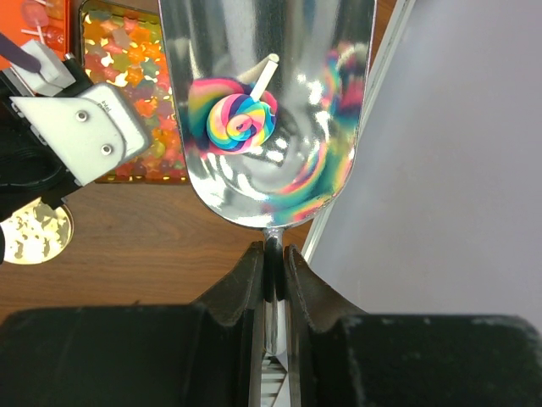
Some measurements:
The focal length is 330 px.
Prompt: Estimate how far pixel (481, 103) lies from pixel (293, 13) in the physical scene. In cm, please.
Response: It comes to 40.8 centimeters.

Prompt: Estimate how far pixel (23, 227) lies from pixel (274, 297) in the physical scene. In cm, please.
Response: It comes to 36.0 centimeters.

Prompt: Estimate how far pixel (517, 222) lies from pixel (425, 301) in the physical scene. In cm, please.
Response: It comes to 13.5 centimeters.

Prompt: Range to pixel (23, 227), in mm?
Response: That's 354 millimeters.

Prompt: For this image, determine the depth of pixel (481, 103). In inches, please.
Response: 16.1 inches.

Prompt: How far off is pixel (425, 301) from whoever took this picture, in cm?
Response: 40.2 centimeters from the camera.

